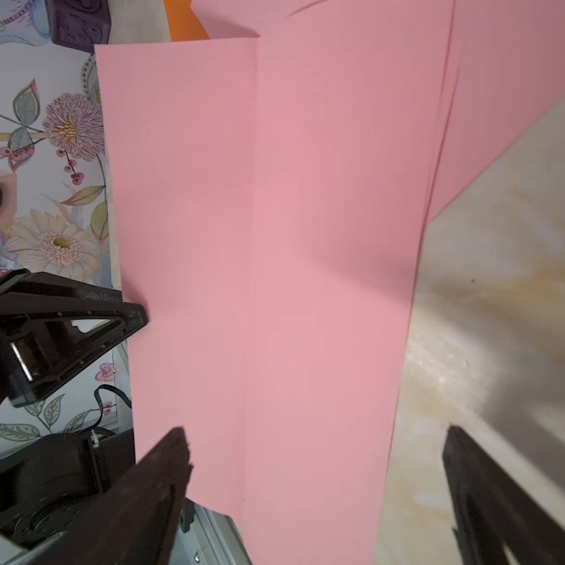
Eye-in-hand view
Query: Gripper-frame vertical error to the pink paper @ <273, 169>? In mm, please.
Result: 59 up
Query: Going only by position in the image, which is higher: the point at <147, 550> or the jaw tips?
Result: the jaw tips
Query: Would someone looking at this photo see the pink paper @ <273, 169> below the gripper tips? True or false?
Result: false
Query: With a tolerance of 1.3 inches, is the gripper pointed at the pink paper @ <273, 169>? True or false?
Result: false
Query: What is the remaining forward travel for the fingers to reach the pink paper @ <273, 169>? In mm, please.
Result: 103
